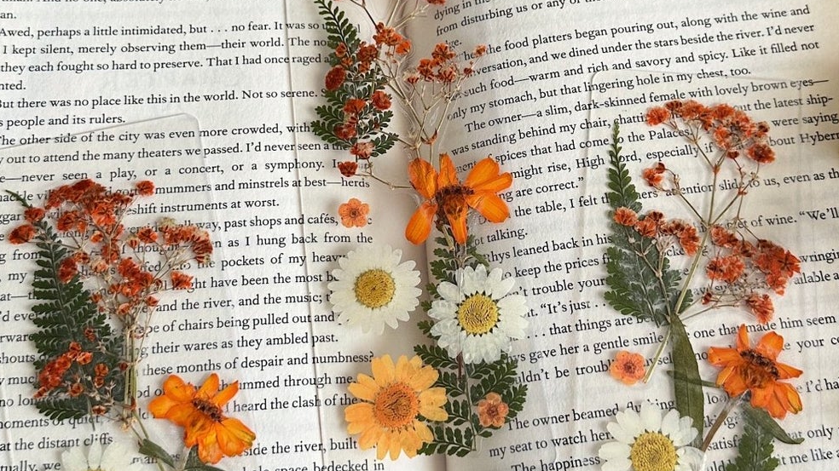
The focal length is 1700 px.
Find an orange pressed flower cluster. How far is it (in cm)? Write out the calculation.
Location: (118, 246)
Endpoints: (26, 208), (192, 282)
Size in the image = sqrt((192 - 26)**2 + (282 - 208)**2) = 182 px
True size ~ 4.8 cm
Depth = focal length * true size / size in the image = 1700 * 4.8 / 182 = 44.8 cm
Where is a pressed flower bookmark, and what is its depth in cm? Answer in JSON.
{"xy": [131, 468], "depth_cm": 43.0}
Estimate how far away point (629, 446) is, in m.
0.435
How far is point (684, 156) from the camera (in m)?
0.462
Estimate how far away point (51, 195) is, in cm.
45.2
